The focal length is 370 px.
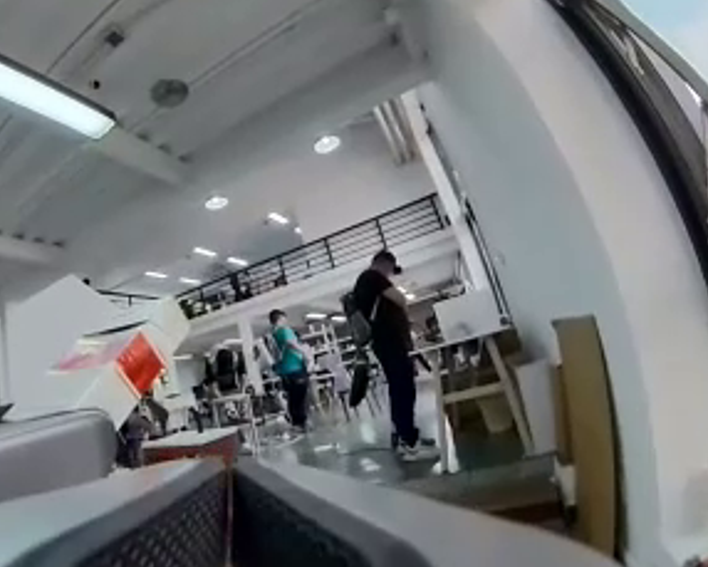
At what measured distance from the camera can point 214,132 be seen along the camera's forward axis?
2.500m

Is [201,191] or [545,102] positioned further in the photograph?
[201,191]

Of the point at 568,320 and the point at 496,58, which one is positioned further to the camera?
the point at 568,320

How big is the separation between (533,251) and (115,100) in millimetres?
2436

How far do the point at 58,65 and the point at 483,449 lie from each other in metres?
3.471

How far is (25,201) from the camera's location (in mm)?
2260

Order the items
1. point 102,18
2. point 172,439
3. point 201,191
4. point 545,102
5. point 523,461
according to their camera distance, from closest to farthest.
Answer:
point 545,102 < point 102,18 < point 523,461 < point 172,439 < point 201,191

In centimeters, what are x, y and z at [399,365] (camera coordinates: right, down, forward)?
(32.5, 55.8, 264.0)

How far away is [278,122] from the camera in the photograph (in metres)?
2.489

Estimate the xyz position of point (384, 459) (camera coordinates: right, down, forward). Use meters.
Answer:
(0.277, 1.303, 2.746)

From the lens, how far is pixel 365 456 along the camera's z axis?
2905 mm

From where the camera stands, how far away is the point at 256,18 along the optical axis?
1724mm

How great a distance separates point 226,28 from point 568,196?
5.886ft

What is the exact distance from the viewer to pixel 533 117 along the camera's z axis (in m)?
1.091

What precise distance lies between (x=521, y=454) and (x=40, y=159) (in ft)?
12.117

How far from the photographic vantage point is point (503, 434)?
2.643 meters

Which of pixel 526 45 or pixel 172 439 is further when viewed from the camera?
pixel 172 439

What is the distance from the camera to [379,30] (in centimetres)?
215.1

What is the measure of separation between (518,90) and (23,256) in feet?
13.305

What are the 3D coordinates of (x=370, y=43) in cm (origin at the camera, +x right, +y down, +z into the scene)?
(17.7, -152.0, 222.3)

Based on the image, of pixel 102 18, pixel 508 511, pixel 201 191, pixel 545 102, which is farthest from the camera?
pixel 201 191

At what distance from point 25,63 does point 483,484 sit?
335.7cm

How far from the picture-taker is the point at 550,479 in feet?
6.106
